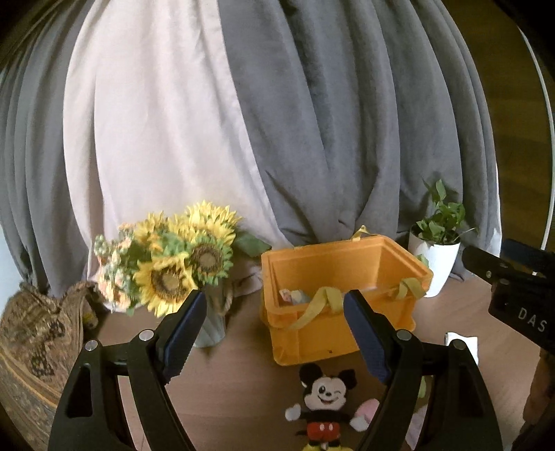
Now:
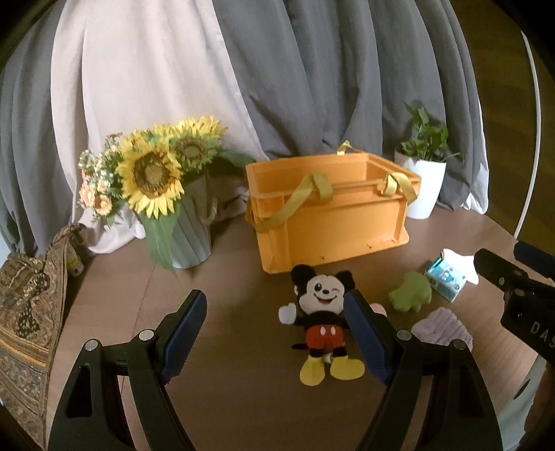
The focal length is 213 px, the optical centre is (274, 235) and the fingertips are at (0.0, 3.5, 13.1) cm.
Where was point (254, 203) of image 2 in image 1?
[268, 313]
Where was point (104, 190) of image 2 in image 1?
[122, 286]
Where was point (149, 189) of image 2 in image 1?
[167, 296]
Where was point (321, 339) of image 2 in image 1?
[319, 433]
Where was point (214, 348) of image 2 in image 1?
[226, 428]
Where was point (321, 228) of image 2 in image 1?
[330, 328]
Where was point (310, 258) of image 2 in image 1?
[318, 351]
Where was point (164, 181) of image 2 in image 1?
[181, 292]
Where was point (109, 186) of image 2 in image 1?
[127, 286]
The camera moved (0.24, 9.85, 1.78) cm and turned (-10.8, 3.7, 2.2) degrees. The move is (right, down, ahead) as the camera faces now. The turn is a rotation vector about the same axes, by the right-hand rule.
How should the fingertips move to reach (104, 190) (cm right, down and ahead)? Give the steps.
In image 1: (122, 286)
Lens distortion: too large to triangulate
Estimated depth ≈ 21.4 cm
Right of the camera ≈ -22.8 cm
Down from the camera ≈ -6.1 cm
From the fingertips = (right, down, depth) - fingertips = (-22.8, -6.1, 21.4) - (0.0, 3.5, 13.1) = (-22.8, -9.6, 8.3) cm
Would the fingertips close on that exact spot? no
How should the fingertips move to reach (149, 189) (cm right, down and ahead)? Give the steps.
In image 1: (167, 296)
Lens distortion: too large to triangulate
Estimated depth ≈ 23.5 cm
Right of the camera ≈ -16.1 cm
Down from the camera ≈ -5.9 cm
From the fingertips = (right, down, depth) - fingertips = (-16.1, -5.9, 23.5) - (0.0, 3.5, 13.1) = (-16.1, -9.4, 10.4) cm
Would the fingertips close on that exact spot? no
